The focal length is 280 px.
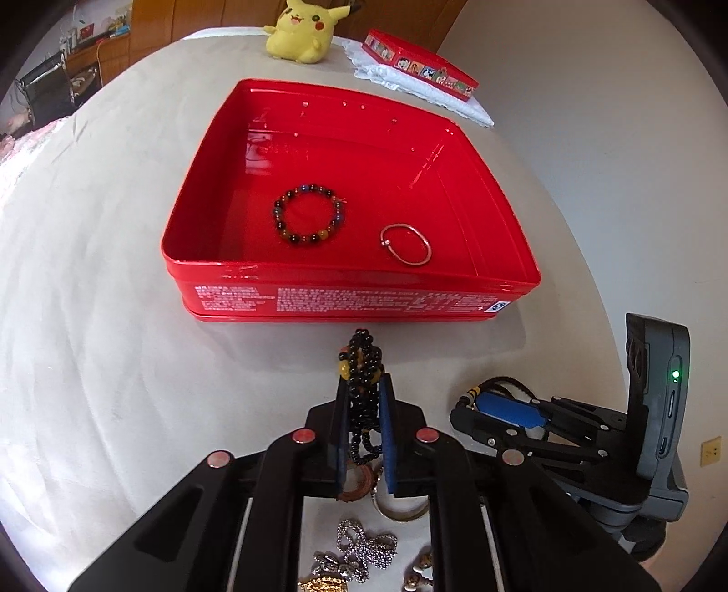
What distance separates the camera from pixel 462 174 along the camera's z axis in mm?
267

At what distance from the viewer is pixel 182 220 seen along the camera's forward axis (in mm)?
123

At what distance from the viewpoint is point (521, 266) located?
202 mm

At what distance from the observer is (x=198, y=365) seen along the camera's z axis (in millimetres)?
146

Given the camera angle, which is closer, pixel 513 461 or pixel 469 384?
pixel 513 461

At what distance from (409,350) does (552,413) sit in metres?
0.121

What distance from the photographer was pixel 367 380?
0.116 meters

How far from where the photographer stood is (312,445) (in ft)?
0.244

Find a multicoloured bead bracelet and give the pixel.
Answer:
(308, 214)

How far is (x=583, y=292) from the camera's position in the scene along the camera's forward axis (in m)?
0.349

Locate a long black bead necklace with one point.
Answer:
(361, 360)

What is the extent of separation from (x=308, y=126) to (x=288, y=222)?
0.458 ft

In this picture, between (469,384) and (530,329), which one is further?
(530,329)

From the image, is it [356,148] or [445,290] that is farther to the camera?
[356,148]

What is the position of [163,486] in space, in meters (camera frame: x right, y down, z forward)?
(-0.117, 0.103, 0.107)

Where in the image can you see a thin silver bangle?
[406,243]

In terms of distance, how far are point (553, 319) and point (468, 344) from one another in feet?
0.507

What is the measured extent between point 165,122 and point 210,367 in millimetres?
306

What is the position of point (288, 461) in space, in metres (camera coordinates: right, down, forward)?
(-0.020, 0.041, 0.066)

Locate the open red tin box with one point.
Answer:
(345,298)

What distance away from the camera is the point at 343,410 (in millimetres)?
93
